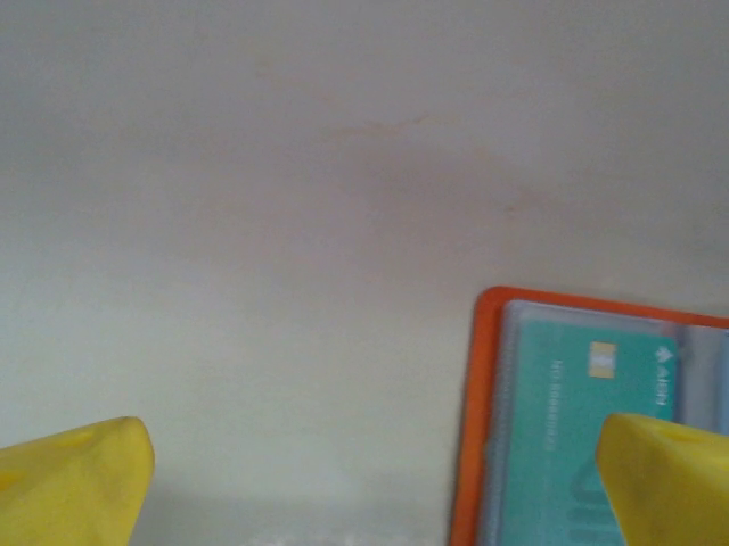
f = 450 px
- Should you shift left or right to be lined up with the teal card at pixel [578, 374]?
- Right
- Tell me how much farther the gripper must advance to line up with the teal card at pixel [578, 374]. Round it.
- About 4 cm
